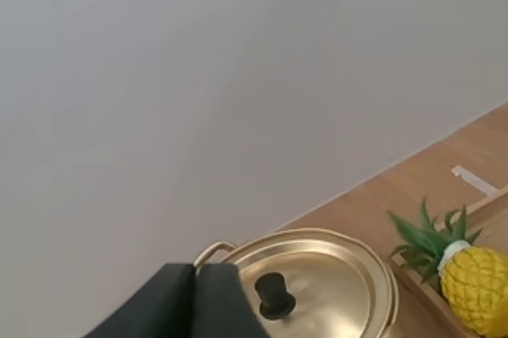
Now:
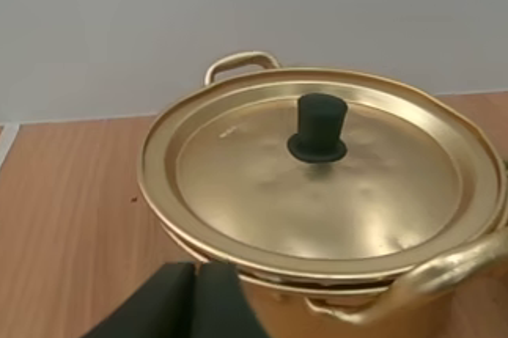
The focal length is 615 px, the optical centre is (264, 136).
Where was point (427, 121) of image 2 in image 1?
[335, 250]
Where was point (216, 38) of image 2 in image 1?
[182, 225]
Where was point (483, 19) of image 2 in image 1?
[355, 131]
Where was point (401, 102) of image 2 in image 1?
[318, 242]
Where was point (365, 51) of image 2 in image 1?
[286, 186]
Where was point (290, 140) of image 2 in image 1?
[260, 308]
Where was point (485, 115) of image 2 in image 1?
[384, 195]
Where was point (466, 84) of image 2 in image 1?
[364, 174]
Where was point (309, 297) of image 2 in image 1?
out of view
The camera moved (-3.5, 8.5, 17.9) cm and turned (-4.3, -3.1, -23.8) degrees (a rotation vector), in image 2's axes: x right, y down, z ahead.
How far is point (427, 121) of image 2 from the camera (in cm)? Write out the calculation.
Match in image 1: (335, 250)
Lens distortion: small
Without the rotation = (335, 250) rotated by (4.3, 3.1, 23.8) degrees = (324, 230)
Parallax in y = 230 - 121 = 109 px
Pixels from centre = 230 - 136 = 94 px
Depth = (focal length * move down - pixels from centre * move ahead) / parallax = (615 * 8.5 - 94 * 17.9) / 109 = (5227.5 - 1682.6) / 109 = 3544.9 / 109 = 32.5 cm
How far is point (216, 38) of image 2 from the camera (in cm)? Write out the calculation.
Match in image 1: (182, 225)
Lens distortion: small
Without the rotation = (182, 225) rotated by (4.3, 3.1, 23.8) degrees = (196, 146)
Parallax in y = 146 - 38 = 108 px
Pixels from centre = 146 - 136 = 10 px
Depth = (focal length * move down - pixels from centre * move ahead) / parallax = (615 * 8.5 - 10 * 17.9) / 108 = (5227.5 - 179) / 108 = 5048.5 / 108 = 46.7 cm
